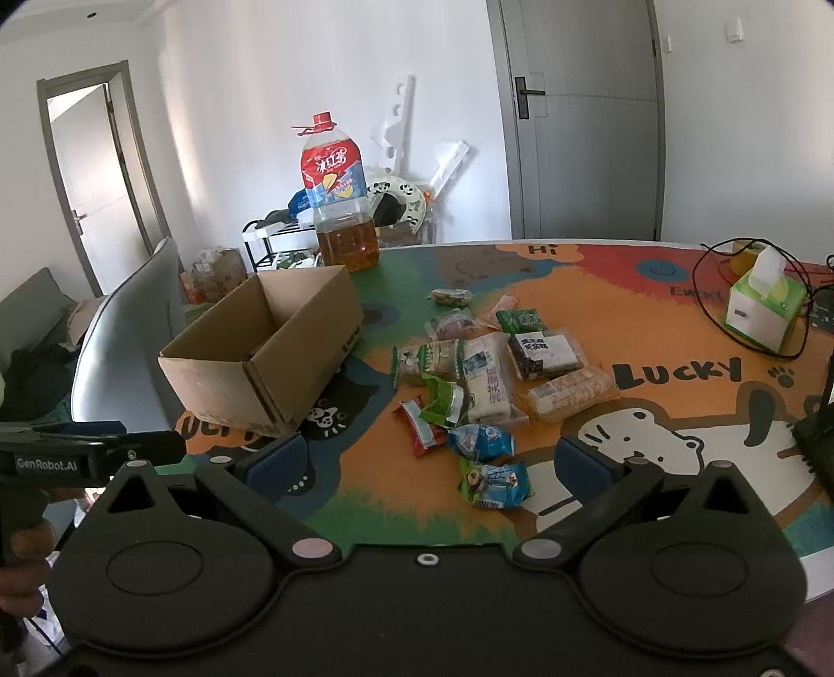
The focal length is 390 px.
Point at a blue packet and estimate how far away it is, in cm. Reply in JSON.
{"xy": [476, 442], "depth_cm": 30.4}
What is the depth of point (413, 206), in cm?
180.4
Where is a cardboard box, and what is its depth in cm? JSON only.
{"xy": [253, 365], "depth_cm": 30.9}
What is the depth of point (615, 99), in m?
1.510
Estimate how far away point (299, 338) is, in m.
0.368
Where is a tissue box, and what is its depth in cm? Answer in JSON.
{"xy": [760, 318], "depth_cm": 34.8}
